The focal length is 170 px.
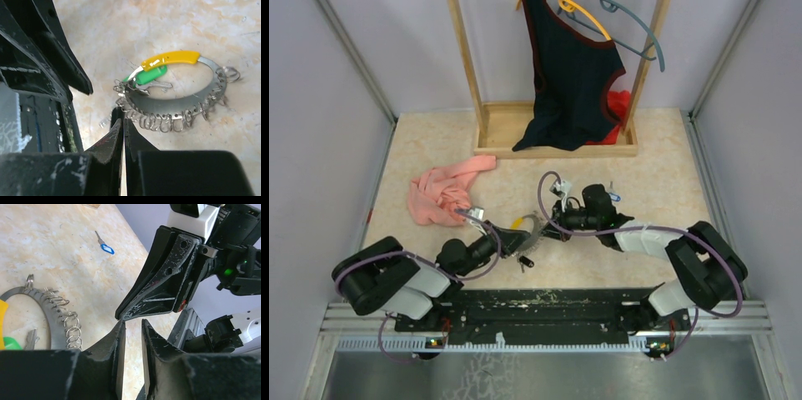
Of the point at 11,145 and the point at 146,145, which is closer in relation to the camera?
the point at 146,145

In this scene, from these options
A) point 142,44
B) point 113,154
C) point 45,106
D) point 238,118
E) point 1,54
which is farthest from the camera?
point 45,106

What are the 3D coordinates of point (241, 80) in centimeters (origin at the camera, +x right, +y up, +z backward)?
(12.7, 2.0, -19.0)

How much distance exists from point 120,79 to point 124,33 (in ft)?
0.286

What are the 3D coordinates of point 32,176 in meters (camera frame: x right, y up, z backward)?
(-0.018, -0.015, -0.031)

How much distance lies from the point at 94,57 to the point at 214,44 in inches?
8.16

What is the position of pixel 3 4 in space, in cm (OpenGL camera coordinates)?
(-9.8, 7.2, -12.7)

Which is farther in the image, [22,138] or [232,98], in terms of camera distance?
[22,138]

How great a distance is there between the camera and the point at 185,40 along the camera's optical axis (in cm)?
23.7

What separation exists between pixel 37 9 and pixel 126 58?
0.517ft

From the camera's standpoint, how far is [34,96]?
376 millimetres

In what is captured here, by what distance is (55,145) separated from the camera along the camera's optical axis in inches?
12.08

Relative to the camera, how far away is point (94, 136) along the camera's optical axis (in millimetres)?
271

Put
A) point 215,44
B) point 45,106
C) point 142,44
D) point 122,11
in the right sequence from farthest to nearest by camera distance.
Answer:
point 45,106 → point 122,11 → point 142,44 → point 215,44

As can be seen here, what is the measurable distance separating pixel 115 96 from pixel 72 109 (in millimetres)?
113

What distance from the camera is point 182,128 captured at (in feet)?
0.684

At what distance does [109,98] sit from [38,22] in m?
0.154

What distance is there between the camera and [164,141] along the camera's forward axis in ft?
0.705

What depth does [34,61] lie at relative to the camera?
13.2 centimetres

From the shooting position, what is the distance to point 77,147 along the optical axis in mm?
305

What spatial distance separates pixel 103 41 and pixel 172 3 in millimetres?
137

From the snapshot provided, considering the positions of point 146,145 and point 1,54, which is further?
point 1,54

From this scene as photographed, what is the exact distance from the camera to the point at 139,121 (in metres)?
0.239
